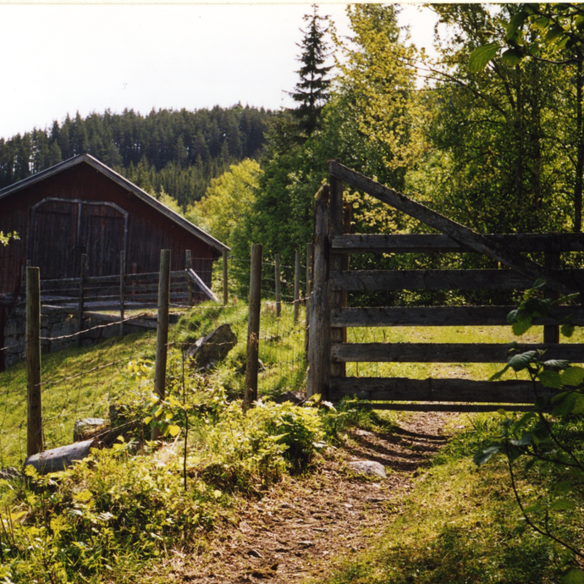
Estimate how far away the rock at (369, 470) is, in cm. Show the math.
Endpoints: (347, 464), (385, 471)
Real size ≈ 35.2 cm
Size in the image = √((385 - 347)² + (471 - 464)²) = 39 px
Focal length ≈ 650 px
Distance from the camera = focal length · real size / size in the image = 650 · 35.2 / 39 = 586.7 cm
